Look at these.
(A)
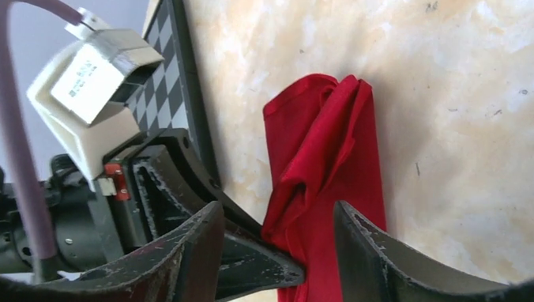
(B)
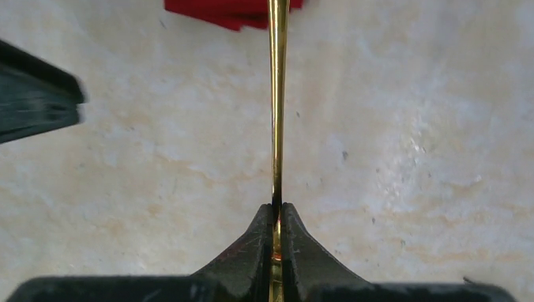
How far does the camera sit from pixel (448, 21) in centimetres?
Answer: 20.0 centimetres.
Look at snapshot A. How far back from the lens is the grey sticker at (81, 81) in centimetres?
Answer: 15.5 centimetres or so.
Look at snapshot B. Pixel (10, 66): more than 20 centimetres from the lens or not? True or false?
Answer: false
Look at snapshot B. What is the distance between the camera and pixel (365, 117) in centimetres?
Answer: 23.1 centimetres from the camera.
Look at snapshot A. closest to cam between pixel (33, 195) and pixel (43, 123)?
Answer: Pixel (33, 195) is in front.
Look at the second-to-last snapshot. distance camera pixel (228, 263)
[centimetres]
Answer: Close to 20.0 centimetres.
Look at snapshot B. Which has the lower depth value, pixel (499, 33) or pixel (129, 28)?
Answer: Pixel (499, 33) sits closer.
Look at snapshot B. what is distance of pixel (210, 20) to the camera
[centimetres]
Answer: It's roughly 22.0 centimetres from the lens.
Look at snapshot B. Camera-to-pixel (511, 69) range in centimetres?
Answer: Its depth is about 20.0 centimetres.
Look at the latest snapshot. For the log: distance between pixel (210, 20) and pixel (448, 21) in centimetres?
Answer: Roughly 14.6 centimetres.
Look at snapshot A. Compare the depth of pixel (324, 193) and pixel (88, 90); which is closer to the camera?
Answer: Pixel (88, 90) sits closer.
